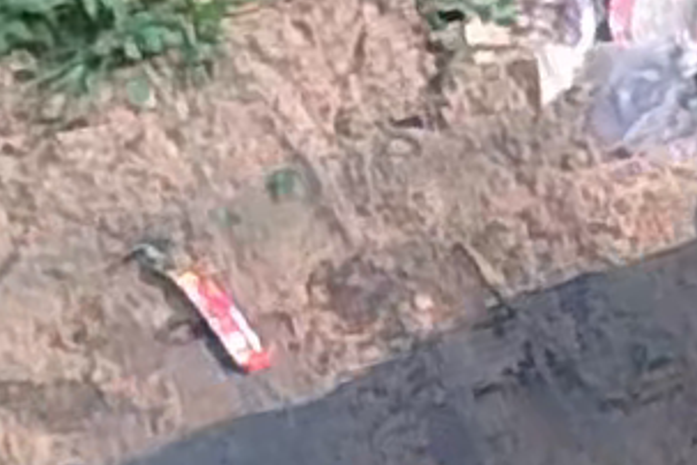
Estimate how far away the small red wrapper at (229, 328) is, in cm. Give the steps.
Edges: (189, 269), (260, 371)
Real size ≈ 9.5 cm
Size in pixels = √((260 − 189)² + (371 − 269)²) = 124 px
Focal length ≈ 1560 px
Depth = focal length × real size / size in pixels = 1560 × 9.5 / 124 = 119.5 cm
